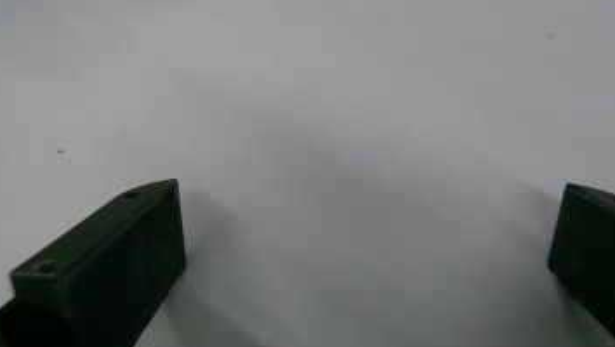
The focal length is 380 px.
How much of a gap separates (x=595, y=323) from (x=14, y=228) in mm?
132

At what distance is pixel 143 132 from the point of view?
102mm

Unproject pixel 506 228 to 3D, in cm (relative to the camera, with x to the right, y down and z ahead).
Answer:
(4.7, 1.3, 8.6)

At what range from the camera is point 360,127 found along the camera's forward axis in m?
0.099

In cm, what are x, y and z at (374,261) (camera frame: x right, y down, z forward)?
(1.5, 2.0, 8.5)

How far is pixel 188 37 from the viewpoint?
0.395ft

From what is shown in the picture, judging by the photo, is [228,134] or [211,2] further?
[211,2]

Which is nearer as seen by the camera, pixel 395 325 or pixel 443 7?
pixel 395 325

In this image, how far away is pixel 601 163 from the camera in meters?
0.091

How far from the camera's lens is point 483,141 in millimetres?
96

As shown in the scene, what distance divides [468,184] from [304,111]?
46 millimetres

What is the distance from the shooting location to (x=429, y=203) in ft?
0.294

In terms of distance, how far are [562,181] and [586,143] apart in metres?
0.014

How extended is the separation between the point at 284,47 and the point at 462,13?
0.202 feet

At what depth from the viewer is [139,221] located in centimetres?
6.8

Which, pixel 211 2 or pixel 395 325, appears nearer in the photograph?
pixel 395 325

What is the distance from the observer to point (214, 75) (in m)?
0.111

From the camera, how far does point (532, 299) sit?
7.9 centimetres

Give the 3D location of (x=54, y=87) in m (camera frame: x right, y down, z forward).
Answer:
(-0.072, -0.025, 0.111)

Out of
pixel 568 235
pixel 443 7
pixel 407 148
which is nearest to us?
pixel 568 235

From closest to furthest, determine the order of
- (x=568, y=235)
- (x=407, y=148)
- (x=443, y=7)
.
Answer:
(x=568, y=235), (x=407, y=148), (x=443, y=7)
